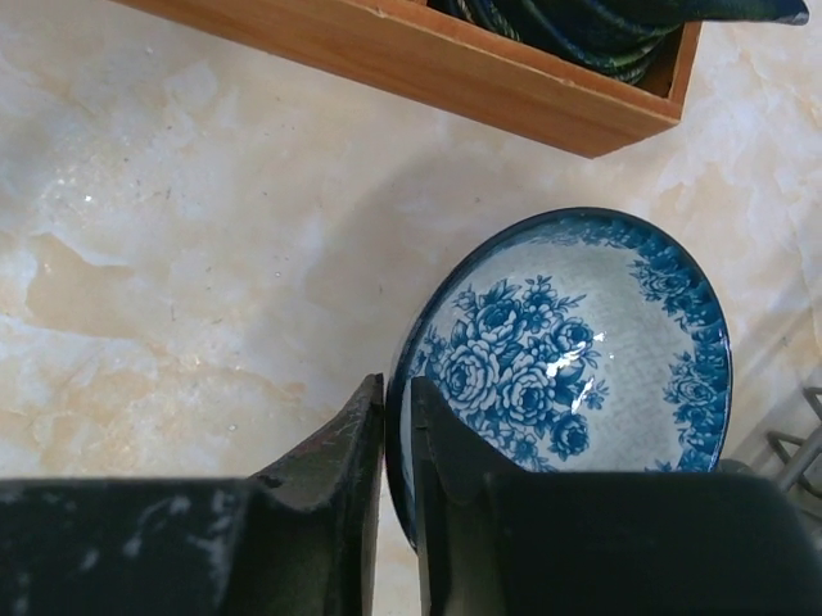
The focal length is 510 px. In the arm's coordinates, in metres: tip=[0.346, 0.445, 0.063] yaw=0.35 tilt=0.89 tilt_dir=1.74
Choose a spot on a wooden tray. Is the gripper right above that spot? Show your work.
Wooden tray: pixel (401, 48)
Going straight down, the gripper lands at: (398, 380)
Offset right in the image ≈ 0.000 m
Offset up in the image ≈ 0.099 m
Image right, in the arm's axes = (cos(yaw), sin(yaw)) = (cos(0.35), sin(0.35)) = (0.939, 0.343)
Image up, in the arm's axes = (-sin(yaw), cos(yaw)) = (-0.343, 0.939)
Move = offset right × image right + offset up × image up = 0.000 × (0.939, 0.343) + 0.099 × (-0.343, 0.939) = (-0.034, 0.093) m
New position = tip + move = (0.346, 0.445) + (-0.034, 0.093) = (0.312, 0.538) m
Length of the move = √((-0.034)² + 0.093²) = 0.099 m
Lined up (within 0.02 m)? 0.099 ≥ 0.02, so no
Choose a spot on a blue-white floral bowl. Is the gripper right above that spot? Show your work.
Blue-white floral bowl: pixel (572, 340)
Going straight down, the gripper lands at: (398, 380)
Offset right in the image ≈ 0.065 m
Offset up in the image ≈ 0.010 m
Image right, in the arm's axes = (cos(yaw), sin(yaw)) = (cos(0.35), sin(0.35)) = (0.939, 0.343)
Image up, in the arm's axes = (-sin(yaw), cos(yaw)) = (-0.343, 0.939)
Move = offset right × image right + offset up × image up = 0.065 × (0.939, 0.343) + 0.010 × (-0.343, 0.939) = (0.058, 0.032) m
New position = tip + move = (0.346, 0.445) + (0.058, 0.032) = (0.404, 0.477) m
Length of the move = √(0.058² + 0.032²) = 0.066 m
Lined up (within 0.02 m)? 0.066 ≥ 0.02, so no
